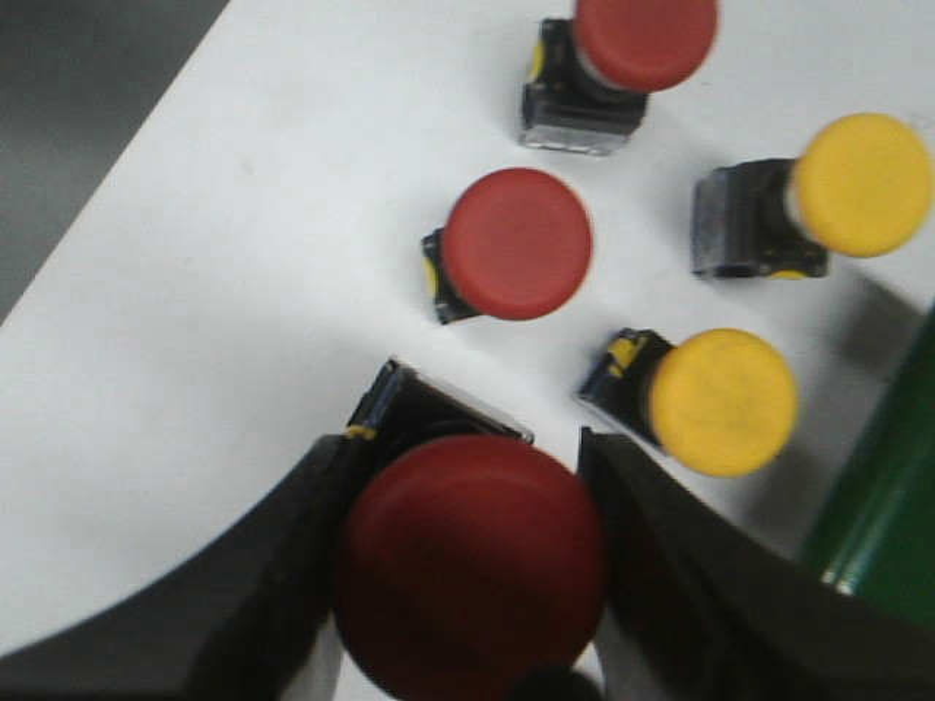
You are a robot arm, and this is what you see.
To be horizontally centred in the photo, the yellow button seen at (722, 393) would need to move left.
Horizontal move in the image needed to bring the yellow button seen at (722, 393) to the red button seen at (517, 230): left.
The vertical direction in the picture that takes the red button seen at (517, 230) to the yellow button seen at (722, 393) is down.
